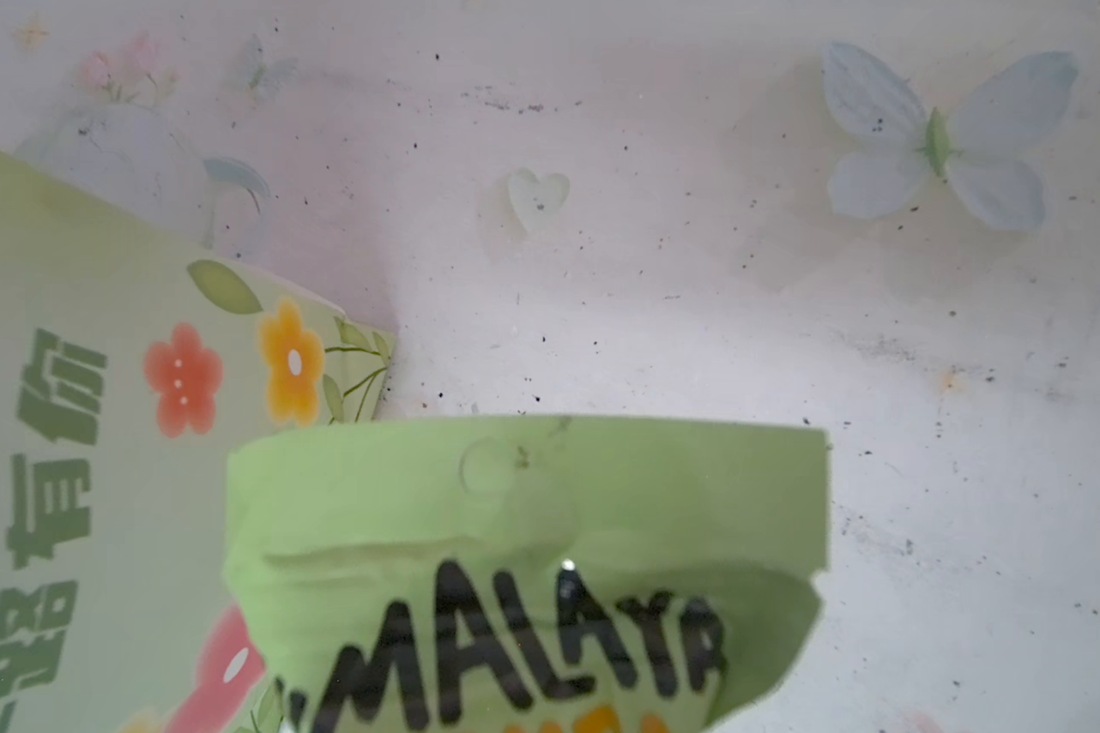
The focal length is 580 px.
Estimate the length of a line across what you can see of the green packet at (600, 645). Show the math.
Actual size ≈ 6.7 cm
Edge pixels: (258, 645), (800, 645)
Apparent size = 800 − 258 = 542 px
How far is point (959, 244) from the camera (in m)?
0.260
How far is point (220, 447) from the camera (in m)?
0.165
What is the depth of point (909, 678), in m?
0.243
